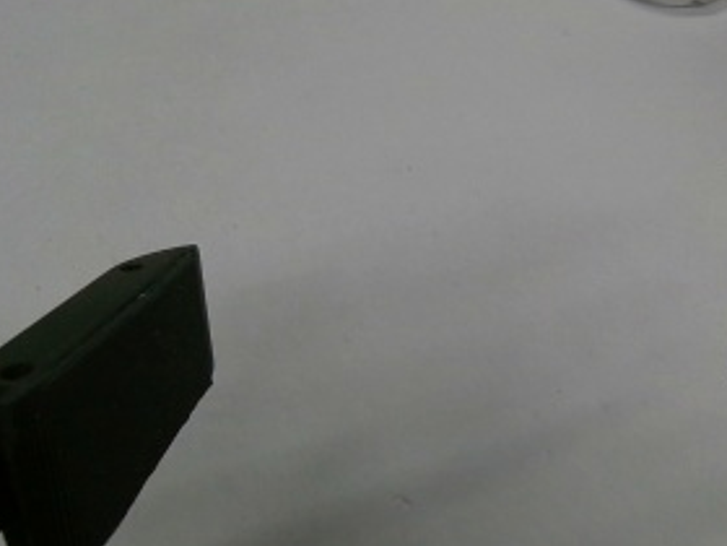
What's the range from the camera to the spot at (650,58)?
1: 1 in
2: 7 in
3: 4 in
4: 2 in
2
Is the gap between the camera and the spot at (440,391) smaller than 8 in?
1: Yes
2: No
1
The spot at (440,391) and the spot at (650,58): distance?
1: 4 in
2: 14 in
3: 9 in
4: 6 in
4
Which would the camera see as farther away: the spot at (671,464) or the spot at (105,347)?
1: the spot at (671,464)
2: the spot at (105,347)
1
Give me the depth of the spot at (665,518).
1: 4 in
2: 3 in
1
I need to know: is the spot at (627,289) over 10 in from the camera?
1: Yes
2: No
2
